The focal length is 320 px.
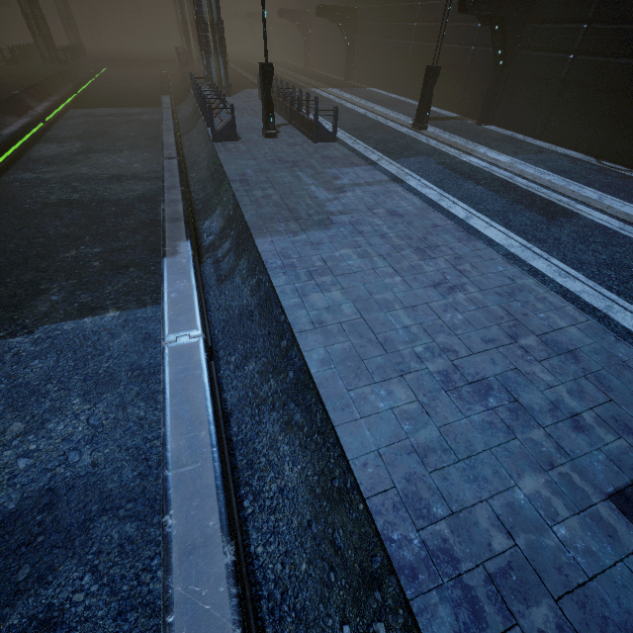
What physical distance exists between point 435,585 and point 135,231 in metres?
10.4

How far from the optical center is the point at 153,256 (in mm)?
8398

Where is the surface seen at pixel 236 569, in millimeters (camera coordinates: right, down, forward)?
(-776, 2462, 3084)

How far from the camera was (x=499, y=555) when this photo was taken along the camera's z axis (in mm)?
2930

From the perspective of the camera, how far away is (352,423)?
12.6ft

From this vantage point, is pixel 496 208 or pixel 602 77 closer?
pixel 496 208

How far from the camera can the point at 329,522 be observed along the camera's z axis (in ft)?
11.7

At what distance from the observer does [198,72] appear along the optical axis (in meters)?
30.1

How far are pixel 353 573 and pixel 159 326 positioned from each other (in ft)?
17.8

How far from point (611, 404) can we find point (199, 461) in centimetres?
537

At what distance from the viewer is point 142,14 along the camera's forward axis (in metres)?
56.4

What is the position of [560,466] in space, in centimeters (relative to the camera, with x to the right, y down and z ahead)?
(274, 169, 356)

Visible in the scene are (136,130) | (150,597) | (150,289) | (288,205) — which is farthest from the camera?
(136,130)

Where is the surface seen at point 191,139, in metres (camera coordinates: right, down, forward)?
(-6.30, -8.89, 15.93)

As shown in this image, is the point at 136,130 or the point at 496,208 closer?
the point at 496,208

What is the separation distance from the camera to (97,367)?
18.6 feet

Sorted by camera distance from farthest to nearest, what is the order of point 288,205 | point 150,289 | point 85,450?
point 288,205, point 150,289, point 85,450

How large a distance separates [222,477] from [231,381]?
1.95 m

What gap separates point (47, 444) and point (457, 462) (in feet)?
18.4

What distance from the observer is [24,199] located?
1070 cm

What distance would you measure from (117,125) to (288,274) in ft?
64.7

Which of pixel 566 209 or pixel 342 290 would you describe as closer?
pixel 342 290

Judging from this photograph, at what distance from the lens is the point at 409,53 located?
2167 centimetres
